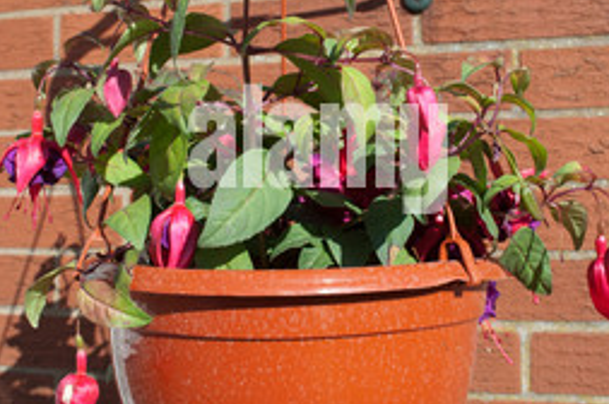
For this image, determine the depth of the terracotta pot located at (297,397). In centimetres, please.
About 96.9 centimetres

Along the viewing direction, how far away is the fuchsia plant located at (290,133)? In centimetres, please.
About 101.4 centimetres

Say which is nearer to the lens: the green leaf located at (244,200) or the spot at pixel (1,292).
The green leaf located at (244,200)

Tell me how far into the scene the pot rim located at (311,280) sits, measured from the camera. In centimetres, please.
About 94.9 centimetres

Need depth of the drooping flower located at (34,164) from the camera. In centimetres, please.
About 102.4 centimetres

How far back from the lens is the spot at pixel (309,138)? In centimetres, please.
About 99.6 centimetres

